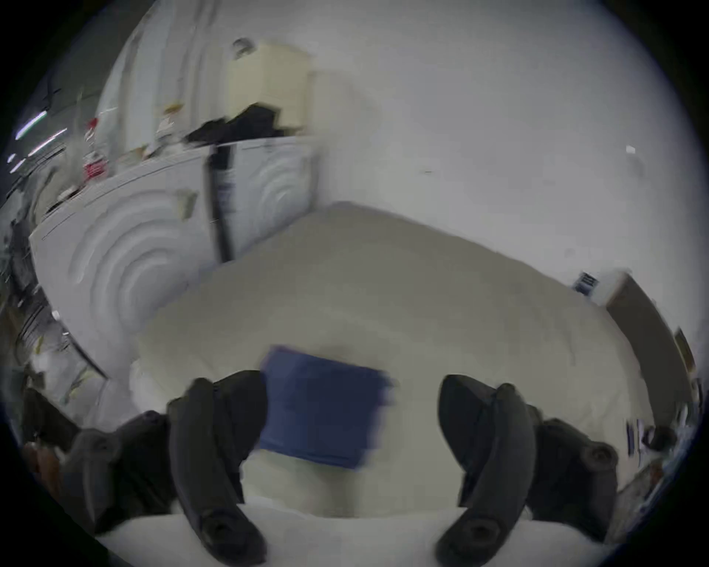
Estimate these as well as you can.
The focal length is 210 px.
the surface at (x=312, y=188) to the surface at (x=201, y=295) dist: 991 mm
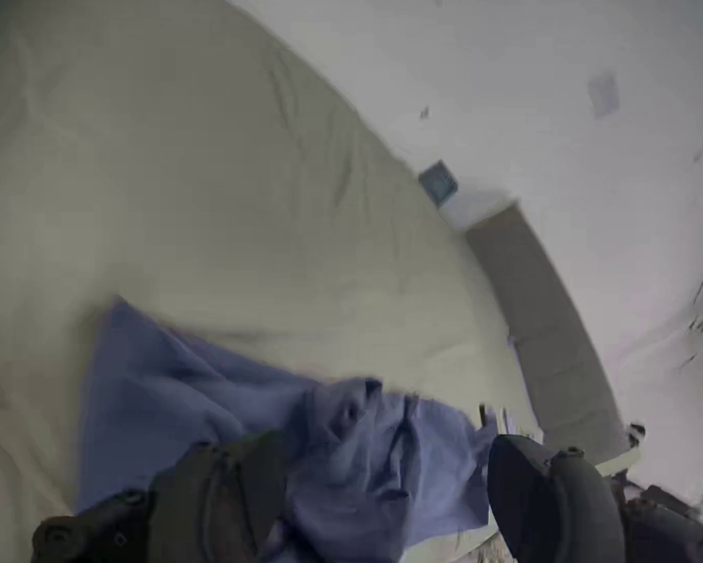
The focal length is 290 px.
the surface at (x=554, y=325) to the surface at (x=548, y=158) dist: 815 mm
